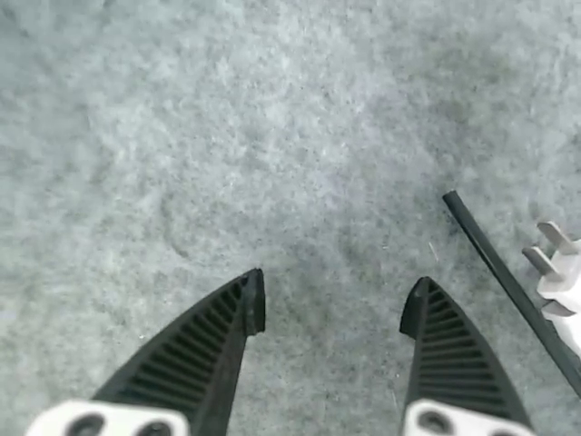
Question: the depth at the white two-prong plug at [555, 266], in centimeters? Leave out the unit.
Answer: 13.6

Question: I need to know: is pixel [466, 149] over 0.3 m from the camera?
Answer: No.

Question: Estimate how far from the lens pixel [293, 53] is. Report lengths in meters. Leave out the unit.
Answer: 0.136

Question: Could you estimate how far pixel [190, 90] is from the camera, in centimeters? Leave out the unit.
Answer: 13.1

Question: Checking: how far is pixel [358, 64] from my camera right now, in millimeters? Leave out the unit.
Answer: 140

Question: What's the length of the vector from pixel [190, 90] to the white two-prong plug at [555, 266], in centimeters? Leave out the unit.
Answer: 13.2

